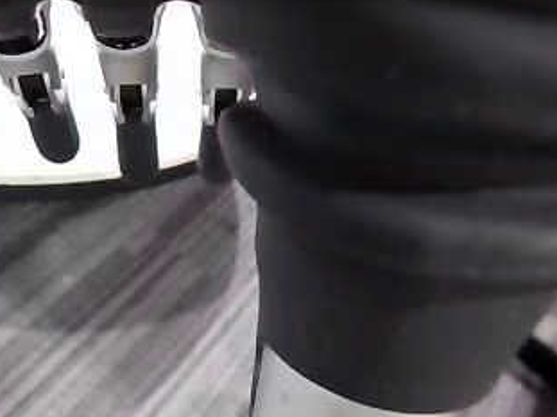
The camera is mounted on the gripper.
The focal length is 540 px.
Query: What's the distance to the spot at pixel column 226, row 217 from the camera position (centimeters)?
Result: I'd estimate 84.5cm.
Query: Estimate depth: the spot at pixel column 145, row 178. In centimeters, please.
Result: I'd estimate 19.4cm.
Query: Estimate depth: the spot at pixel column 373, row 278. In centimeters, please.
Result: 7.1cm, roughly.
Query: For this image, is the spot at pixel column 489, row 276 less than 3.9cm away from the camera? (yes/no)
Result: No.
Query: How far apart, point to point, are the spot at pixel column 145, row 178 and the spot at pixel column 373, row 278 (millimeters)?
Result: Around 138mm, point to point.
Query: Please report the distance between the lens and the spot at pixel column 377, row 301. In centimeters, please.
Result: 7.2cm or so.
